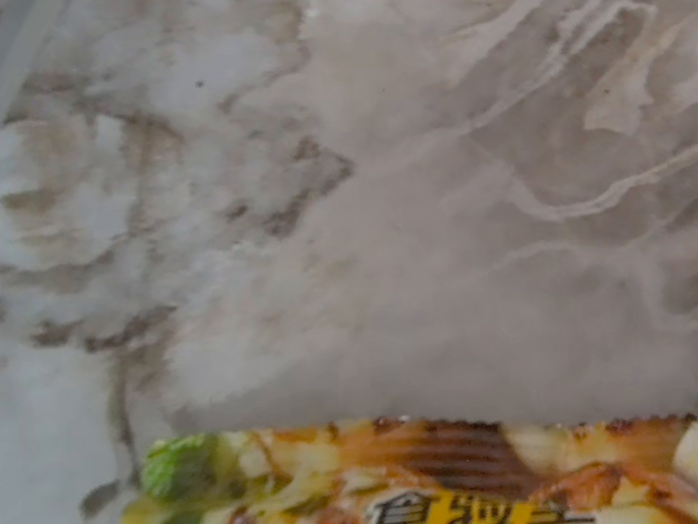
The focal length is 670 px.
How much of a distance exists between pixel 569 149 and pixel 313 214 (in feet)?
0.164

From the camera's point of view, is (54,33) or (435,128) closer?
(435,128)

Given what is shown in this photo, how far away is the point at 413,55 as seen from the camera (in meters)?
0.135

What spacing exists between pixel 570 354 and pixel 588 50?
0.055 m

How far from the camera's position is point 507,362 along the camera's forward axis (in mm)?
118

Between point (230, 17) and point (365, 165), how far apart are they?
1.69 inches

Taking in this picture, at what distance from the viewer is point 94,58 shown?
159 millimetres

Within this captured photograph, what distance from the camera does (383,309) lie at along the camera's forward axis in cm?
12.8

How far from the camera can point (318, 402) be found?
12.9cm

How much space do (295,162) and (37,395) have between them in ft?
0.203

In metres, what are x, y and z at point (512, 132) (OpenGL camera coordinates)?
(0.031, 0.023, -0.125)

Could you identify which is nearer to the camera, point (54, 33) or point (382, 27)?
point (382, 27)

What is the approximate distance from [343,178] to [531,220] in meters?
0.037

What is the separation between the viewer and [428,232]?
12.7cm

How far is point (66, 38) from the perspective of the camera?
163 mm

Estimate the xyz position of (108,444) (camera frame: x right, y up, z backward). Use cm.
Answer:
(-4.0, -3.1, -14.2)

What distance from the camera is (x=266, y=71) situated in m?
0.145

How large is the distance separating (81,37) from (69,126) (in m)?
0.018

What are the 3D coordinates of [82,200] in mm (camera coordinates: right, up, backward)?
(-48, 11, -154)

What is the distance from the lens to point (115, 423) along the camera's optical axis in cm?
14.2
